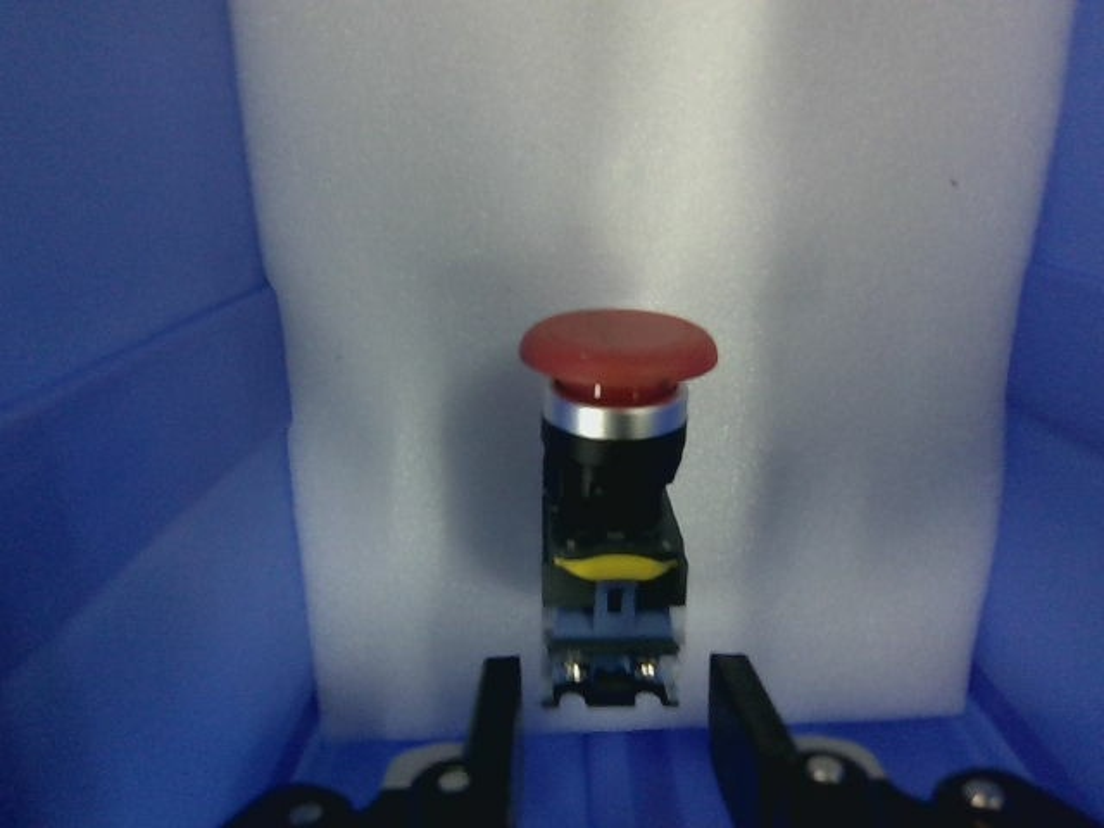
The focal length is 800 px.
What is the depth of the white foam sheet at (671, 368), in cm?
18.5
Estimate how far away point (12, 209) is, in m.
0.101
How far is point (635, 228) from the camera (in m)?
0.177
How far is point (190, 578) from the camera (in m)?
0.144
